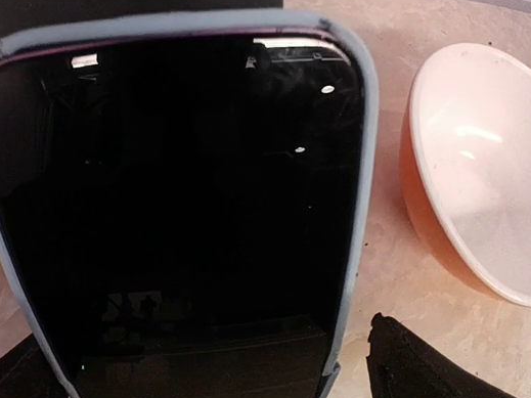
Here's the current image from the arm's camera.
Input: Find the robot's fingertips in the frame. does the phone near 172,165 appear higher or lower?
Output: Higher
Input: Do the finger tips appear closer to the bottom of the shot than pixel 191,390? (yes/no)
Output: No
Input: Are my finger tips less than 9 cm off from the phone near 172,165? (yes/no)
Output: Yes
